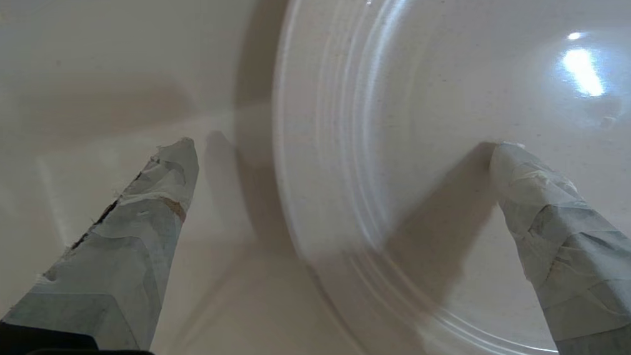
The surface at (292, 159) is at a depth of 116 mm.
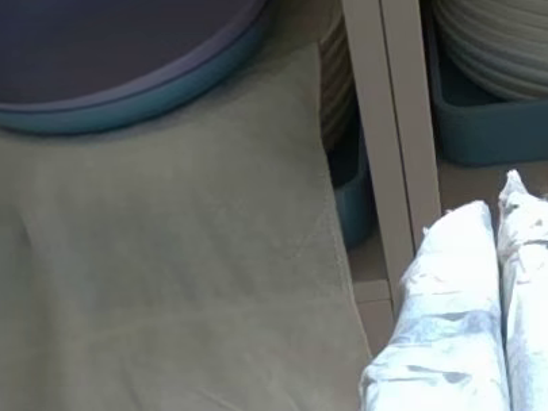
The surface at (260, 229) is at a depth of 453 mm.
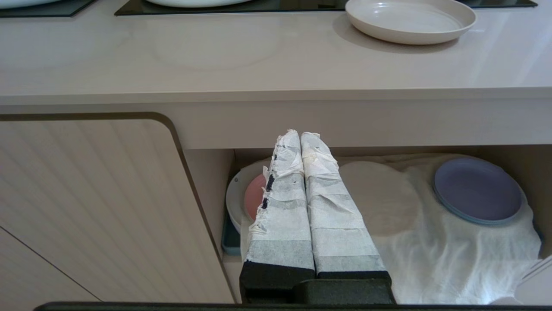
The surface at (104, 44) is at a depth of 443 mm.
